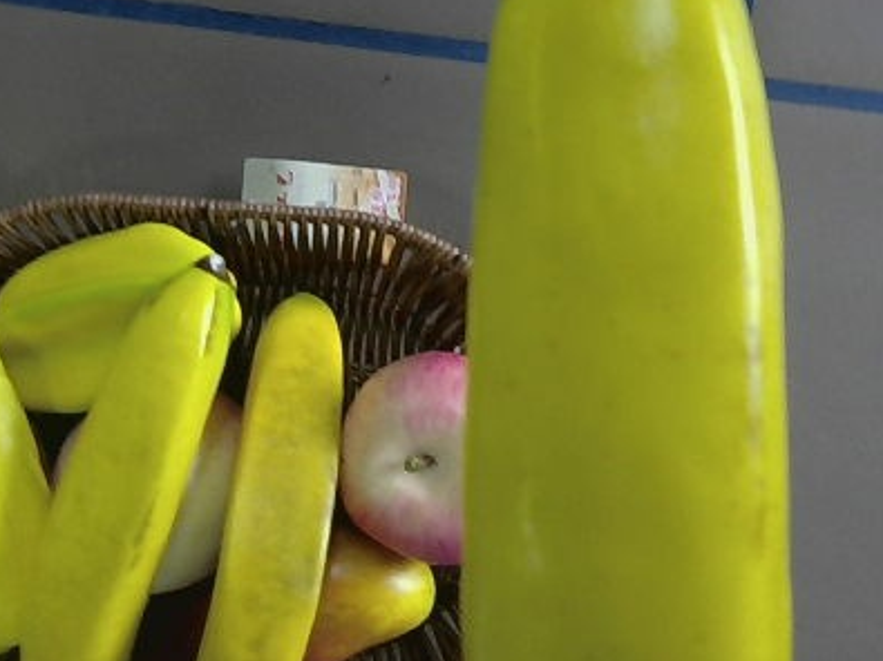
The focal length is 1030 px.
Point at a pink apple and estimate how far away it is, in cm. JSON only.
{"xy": [401, 470], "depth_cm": 38.8}
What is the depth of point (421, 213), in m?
0.47
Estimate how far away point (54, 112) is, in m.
0.47
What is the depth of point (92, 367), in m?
0.40
